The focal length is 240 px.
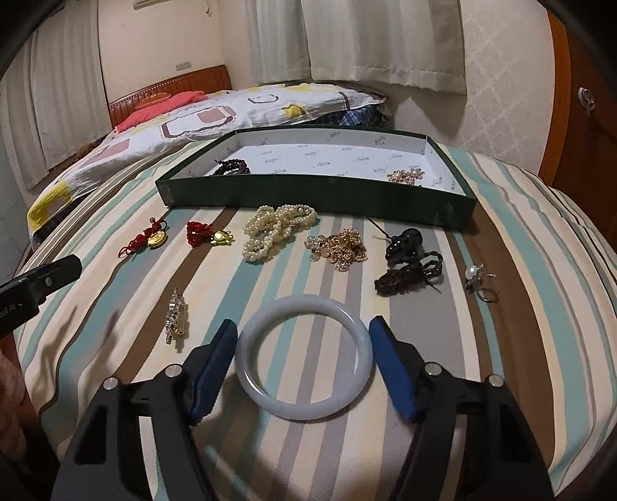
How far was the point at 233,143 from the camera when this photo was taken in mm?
367

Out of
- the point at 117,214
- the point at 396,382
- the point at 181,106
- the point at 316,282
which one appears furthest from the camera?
the point at 181,106

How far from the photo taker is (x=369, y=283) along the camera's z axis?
0.15m

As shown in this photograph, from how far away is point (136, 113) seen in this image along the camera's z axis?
1426 millimetres

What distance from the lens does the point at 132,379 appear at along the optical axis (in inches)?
4.08

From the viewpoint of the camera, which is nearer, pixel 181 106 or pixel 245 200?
pixel 245 200

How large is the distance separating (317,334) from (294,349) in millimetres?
15

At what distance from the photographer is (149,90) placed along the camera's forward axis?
1580 millimetres

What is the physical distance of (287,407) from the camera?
0.09 meters

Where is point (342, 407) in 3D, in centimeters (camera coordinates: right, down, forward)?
(1.9, 6.5, 9.1)

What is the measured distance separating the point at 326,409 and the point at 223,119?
0.83m

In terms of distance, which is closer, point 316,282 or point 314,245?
point 316,282

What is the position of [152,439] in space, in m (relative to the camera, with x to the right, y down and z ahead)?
(-0.077, 0.091, 0.078)

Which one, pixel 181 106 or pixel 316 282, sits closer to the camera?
pixel 316 282

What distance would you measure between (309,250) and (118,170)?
67.9cm

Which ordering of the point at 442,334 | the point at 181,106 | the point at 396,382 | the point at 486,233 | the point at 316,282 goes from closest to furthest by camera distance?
the point at 396,382
the point at 442,334
the point at 316,282
the point at 486,233
the point at 181,106

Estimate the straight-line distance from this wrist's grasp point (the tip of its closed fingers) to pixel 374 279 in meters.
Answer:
0.06

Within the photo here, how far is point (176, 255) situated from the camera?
182 mm

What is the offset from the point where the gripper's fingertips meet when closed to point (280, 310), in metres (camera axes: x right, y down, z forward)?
(-0.012, -0.010, 0.002)

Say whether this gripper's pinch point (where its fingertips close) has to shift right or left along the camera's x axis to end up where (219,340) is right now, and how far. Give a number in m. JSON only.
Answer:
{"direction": "left", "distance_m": 0.037}

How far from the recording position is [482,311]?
120 mm

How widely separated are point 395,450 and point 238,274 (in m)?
0.14

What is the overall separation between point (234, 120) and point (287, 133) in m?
0.44

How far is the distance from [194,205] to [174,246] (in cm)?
6.7

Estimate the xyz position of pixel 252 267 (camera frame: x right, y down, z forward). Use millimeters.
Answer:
(-35, 3, 166)

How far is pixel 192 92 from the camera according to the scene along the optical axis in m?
1.60

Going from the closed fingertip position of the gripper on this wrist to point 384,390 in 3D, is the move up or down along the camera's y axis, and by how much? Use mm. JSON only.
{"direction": "down", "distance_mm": 25}
